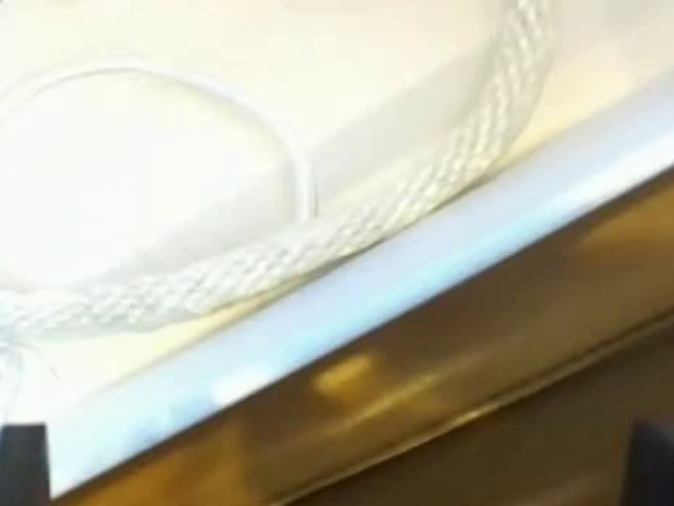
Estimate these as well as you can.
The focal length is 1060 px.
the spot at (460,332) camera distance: 39.2cm
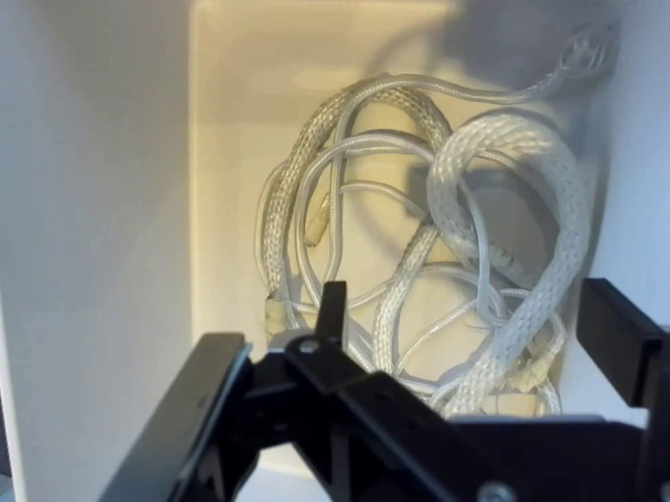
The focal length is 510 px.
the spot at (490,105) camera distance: 30.7cm
